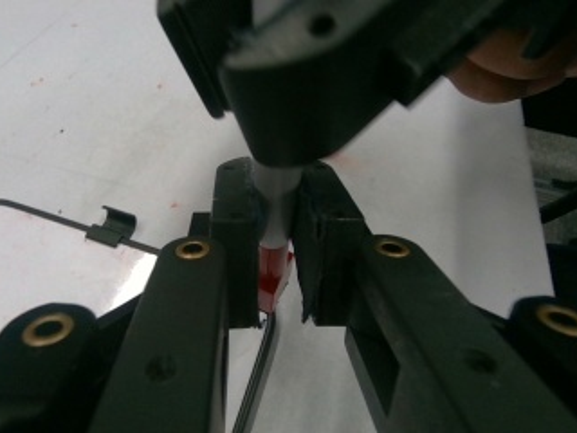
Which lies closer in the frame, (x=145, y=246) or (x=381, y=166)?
(x=145, y=246)

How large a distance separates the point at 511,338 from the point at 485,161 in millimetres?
196

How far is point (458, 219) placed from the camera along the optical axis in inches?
8.28

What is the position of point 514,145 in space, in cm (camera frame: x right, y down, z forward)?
(13.6, -4.3, 25.0)

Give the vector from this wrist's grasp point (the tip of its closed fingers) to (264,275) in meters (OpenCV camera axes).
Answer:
(-0.002, 0.022, 0.009)

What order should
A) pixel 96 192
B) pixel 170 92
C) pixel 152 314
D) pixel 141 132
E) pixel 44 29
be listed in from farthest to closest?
pixel 44 29, pixel 170 92, pixel 141 132, pixel 96 192, pixel 152 314

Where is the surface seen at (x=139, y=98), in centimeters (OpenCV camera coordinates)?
(-9.6, -7.6, 24.4)

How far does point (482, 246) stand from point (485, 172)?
54 mm

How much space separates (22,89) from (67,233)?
0.132 meters

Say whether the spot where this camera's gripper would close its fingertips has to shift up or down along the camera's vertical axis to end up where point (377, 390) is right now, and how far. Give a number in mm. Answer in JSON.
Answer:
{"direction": "down", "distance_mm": 37}

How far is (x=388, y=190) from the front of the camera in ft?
0.713

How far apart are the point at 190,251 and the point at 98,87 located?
219 millimetres

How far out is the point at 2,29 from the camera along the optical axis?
277mm

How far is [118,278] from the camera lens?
16.4 centimetres

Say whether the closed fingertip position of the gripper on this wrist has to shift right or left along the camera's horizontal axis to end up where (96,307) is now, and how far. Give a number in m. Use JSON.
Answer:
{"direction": "left", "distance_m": 0.074}

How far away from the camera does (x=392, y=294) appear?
67 mm

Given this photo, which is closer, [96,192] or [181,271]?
[181,271]

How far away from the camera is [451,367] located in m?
0.053

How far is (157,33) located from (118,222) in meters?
0.182

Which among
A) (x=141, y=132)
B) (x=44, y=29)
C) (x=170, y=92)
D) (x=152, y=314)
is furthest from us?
(x=44, y=29)

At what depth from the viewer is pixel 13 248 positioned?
0.548ft

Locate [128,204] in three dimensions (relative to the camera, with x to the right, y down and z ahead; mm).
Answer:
(-82, -6, 193)

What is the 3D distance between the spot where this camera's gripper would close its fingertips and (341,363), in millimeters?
85

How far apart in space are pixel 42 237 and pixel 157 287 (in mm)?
142

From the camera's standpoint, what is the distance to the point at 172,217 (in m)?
0.191

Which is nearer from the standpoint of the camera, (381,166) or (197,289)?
(197,289)

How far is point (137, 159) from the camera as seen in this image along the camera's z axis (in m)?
0.212
